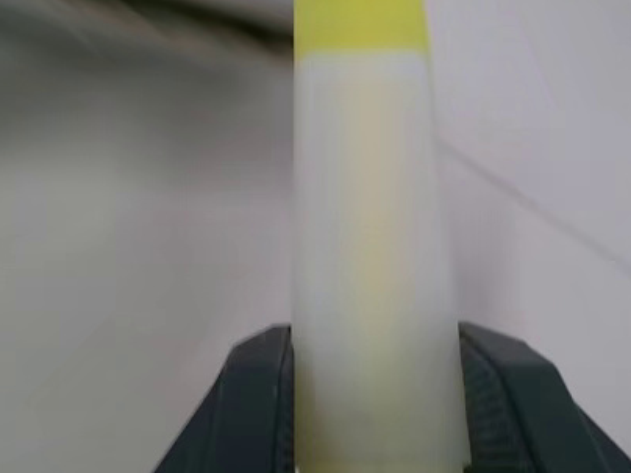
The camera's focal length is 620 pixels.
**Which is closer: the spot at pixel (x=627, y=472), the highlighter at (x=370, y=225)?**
the spot at pixel (x=627, y=472)

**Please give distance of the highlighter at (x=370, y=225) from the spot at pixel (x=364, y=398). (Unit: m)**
0.026 m

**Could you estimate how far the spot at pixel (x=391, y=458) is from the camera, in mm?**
79 mm

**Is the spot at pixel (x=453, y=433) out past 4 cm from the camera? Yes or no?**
yes

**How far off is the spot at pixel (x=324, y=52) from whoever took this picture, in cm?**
10.7 cm

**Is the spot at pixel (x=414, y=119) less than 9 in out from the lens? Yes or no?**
yes

